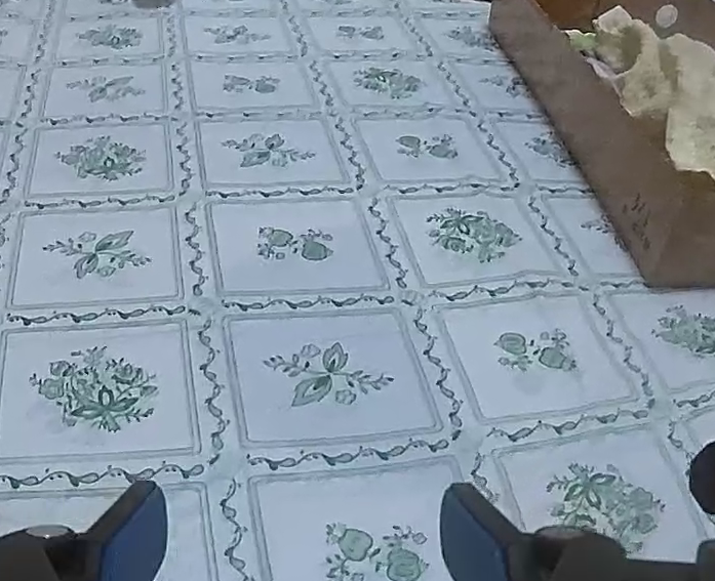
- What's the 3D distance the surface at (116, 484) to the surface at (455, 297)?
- approx 7.4 inches
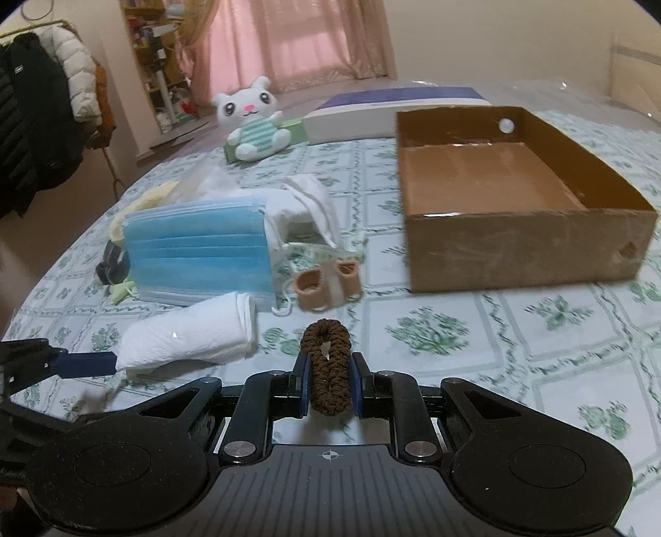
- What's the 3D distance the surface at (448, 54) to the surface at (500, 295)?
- approx 53.4 inches
